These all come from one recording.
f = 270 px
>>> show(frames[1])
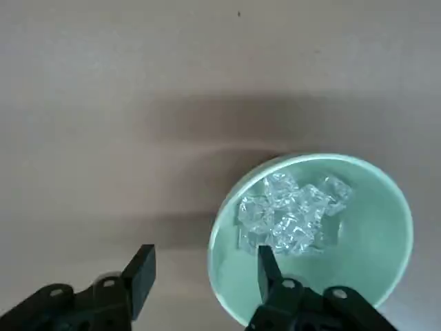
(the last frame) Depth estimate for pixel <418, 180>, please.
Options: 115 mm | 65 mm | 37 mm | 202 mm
202 mm

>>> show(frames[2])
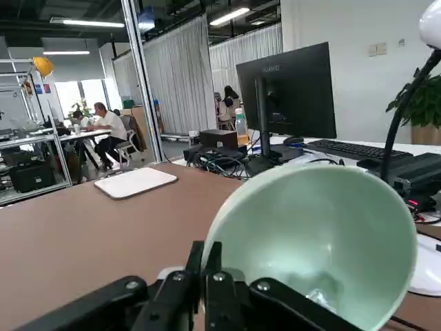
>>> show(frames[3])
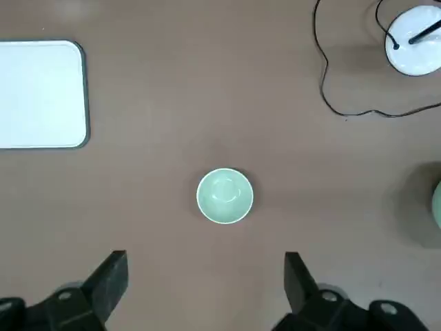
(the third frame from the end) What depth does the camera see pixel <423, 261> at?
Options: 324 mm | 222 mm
222 mm

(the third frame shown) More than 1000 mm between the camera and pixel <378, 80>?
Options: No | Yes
No

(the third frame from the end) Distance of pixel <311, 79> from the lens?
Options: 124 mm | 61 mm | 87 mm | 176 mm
176 mm

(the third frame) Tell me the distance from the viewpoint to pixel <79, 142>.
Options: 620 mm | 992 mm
620 mm

